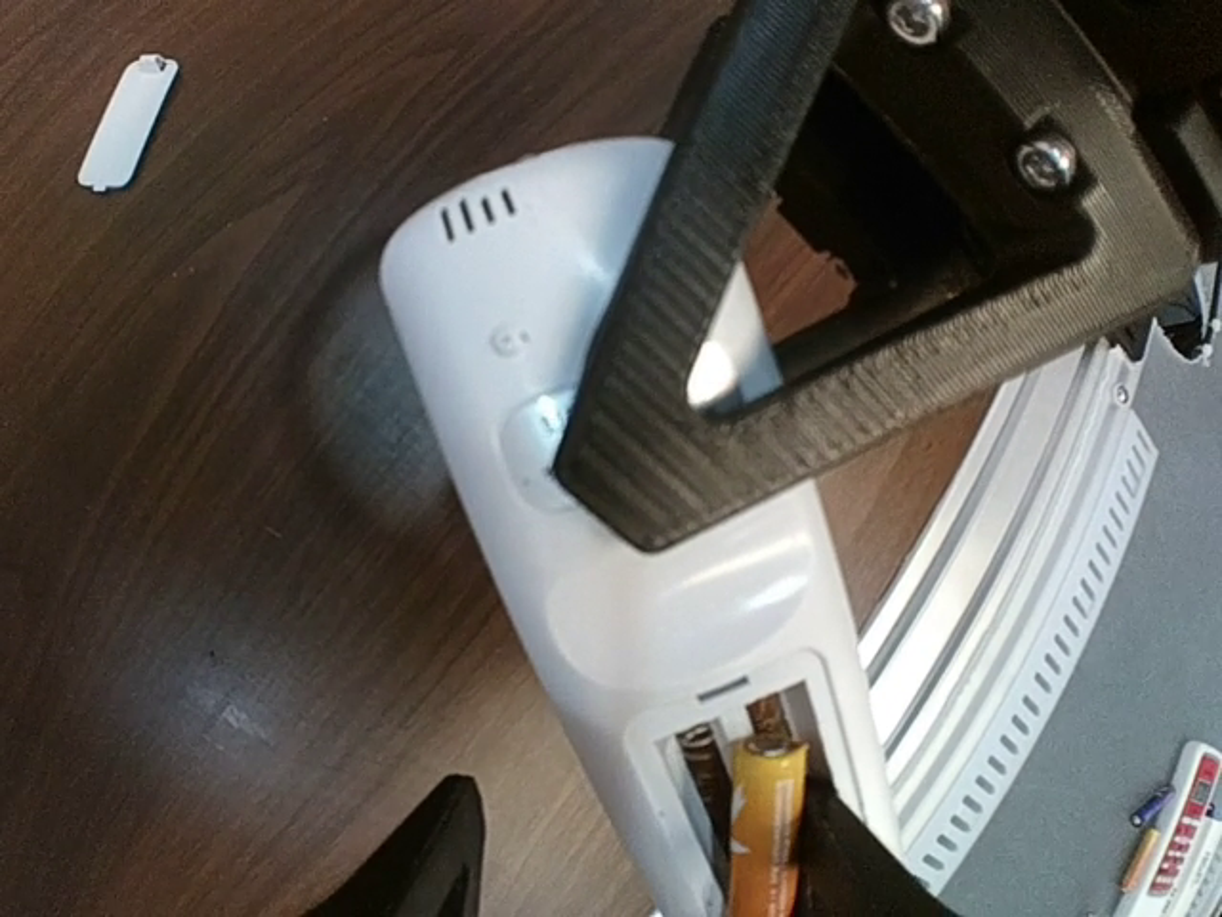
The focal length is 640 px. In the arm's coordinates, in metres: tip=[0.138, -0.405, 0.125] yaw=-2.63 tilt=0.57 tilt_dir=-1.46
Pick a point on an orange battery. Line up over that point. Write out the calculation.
Orange battery: pixel (770, 763)
Going straight down, the gripper lands at: (635, 811)
Error right in the picture ≈ 0.015 m
Error up in the picture ≈ 0.013 m
Picture right, in the arm's axes = (cos(yaw), sin(yaw)) = (cos(-2.63), sin(-2.63)) = (-0.872, -0.490)
Picture up, in the arm's axes = (-sin(yaw), cos(yaw)) = (0.490, -0.872)
Move = error right · picture right + error up · picture up = 0.015 · (-0.872, -0.490) + 0.013 · (0.490, -0.872) = (-0.007, -0.019) m
New position = tip + move = (0.138, -0.405) + (-0.007, -0.019) = (0.131, -0.424) m
Length of the move = √((-0.007)² + (-0.019)²) = 0.02025 m
Already lined up (within 0.02 m)? 0.02025 ≥ 0.02, so no
